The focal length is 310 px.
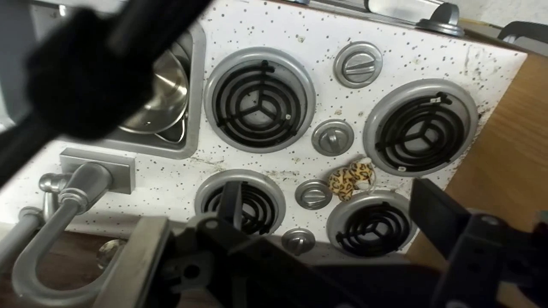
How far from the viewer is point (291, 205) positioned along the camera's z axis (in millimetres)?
466

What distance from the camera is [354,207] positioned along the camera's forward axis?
1.487ft

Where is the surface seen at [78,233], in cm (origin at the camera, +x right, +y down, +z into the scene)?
(-31.1, 12.6, 50.3)

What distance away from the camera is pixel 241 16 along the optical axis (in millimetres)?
329

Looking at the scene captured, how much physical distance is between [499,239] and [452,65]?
0.304 m

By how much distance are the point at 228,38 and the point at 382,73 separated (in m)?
0.178

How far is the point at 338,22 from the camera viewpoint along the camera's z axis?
0.331 meters

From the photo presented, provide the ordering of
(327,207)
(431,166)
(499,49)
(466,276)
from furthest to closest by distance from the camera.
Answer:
1. (327,207)
2. (431,166)
3. (499,49)
4. (466,276)

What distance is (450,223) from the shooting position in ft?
0.419

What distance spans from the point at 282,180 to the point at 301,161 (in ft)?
0.137

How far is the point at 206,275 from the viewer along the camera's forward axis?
0.333ft

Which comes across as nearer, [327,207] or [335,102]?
[335,102]

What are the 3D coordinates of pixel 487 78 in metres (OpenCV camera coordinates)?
(0.244, -0.087, 0.358)

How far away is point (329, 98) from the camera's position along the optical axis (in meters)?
0.376

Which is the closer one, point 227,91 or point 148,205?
point 227,91

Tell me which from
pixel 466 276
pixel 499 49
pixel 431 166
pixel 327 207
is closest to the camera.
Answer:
pixel 466 276

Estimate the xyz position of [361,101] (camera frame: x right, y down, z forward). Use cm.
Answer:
(10.5, -6.4, 37.8)

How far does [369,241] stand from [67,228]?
47.9 centimetres

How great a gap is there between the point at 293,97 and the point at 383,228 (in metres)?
0.255

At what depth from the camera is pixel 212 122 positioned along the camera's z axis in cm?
38.4

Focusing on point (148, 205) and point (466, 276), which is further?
point (148, 205)

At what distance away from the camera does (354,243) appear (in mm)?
485

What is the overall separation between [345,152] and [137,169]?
0.287 meters
